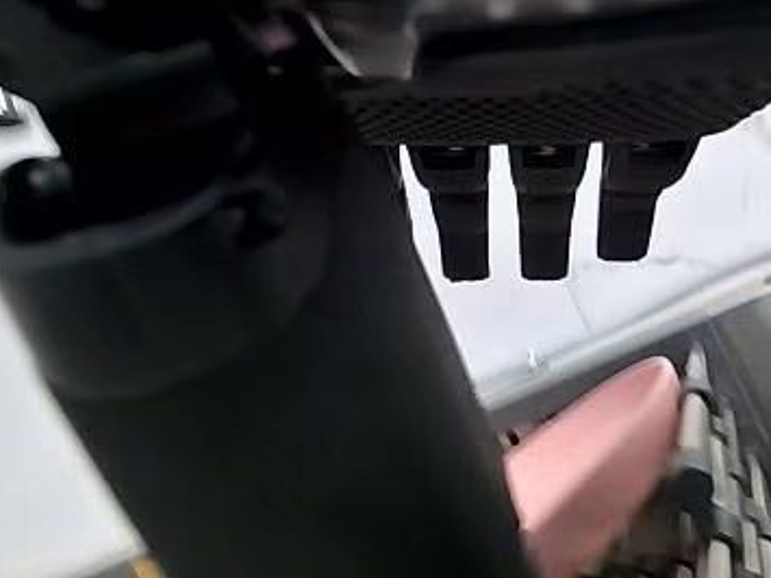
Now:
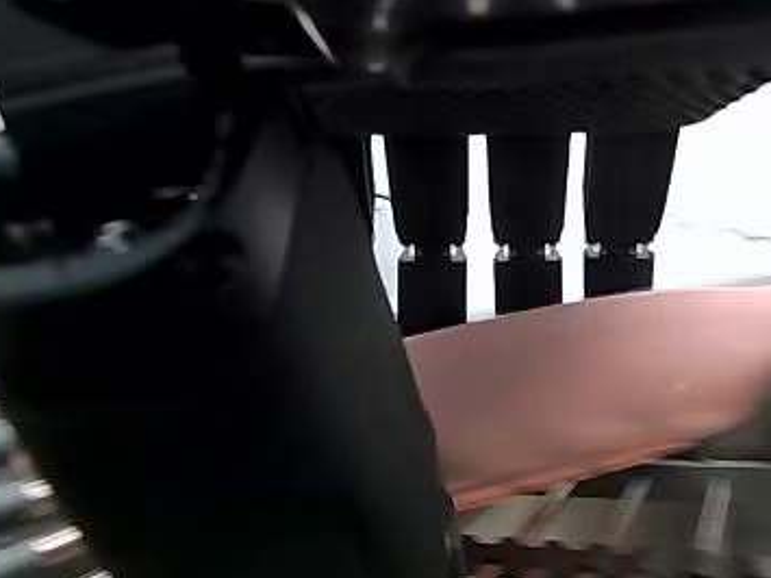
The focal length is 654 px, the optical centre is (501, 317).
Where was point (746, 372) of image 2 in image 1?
[653, 429]
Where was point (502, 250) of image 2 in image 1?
moved
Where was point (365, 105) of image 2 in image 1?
on the gripper
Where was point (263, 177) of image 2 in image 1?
on the gripper
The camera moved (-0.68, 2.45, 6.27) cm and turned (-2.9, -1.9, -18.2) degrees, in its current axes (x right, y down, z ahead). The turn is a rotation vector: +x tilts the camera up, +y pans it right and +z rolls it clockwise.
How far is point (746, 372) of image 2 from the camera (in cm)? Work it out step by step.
Match in image 1: (653, 429)
Lens distortion: small
Without the rotation = (653, 429) rotated by (2.9, 1.9, 18.2) degrees = (637, 441)
Parallax in x = 637 − 746 = -109 px
Pixels from centre = 637 − 501 = 136 px
Depth = (focal length × move right − pixels from centre × move ahead) ÷ parallax = (654 × (-0.68) − 136 × 6.27) ÷ (-109) = (-444.72 − 852.72) ÷ (-109) = -1297.44 ÷ (-109) = 11.9 cm
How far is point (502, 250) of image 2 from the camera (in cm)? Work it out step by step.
Match in image 1: it moved, so can't triangulate
Depth by eye ≈ 13.9 cm
